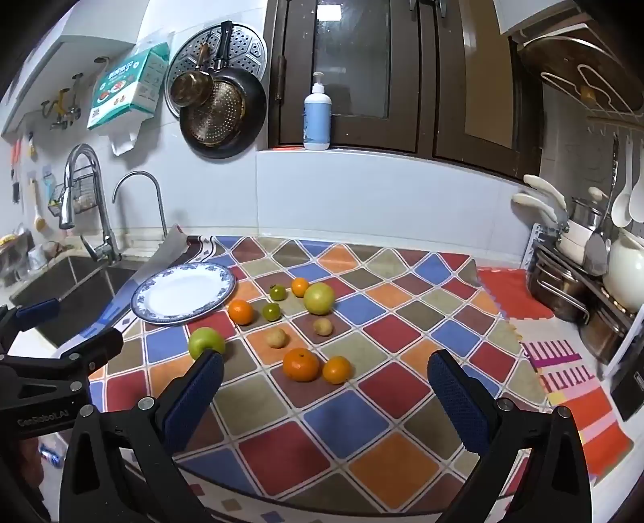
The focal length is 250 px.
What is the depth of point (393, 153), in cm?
52.8
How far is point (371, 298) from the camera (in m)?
0.445
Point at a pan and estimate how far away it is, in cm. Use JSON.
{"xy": [220, 128], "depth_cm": 43.1}
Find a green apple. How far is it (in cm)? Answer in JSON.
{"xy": [204, 338], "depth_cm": 27.3}
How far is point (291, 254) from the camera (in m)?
0.566
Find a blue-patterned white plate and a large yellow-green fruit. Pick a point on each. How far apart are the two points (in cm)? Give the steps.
Blue-patterned white plate: pixel (186, 291), depth ~ 42.8 cm
Large yellow-green fruit: pixel (318, 297), depth ~ 37.9 cm
Difference across the image ~ 25.9 cm
Depth difference = 42.8 - 37.9 = 4.9 cm
Total distance = sqrt(difference across the image**2 + depth difference**2) = sqrt(25.9**2 + 4.9**2) = 26.4 cm
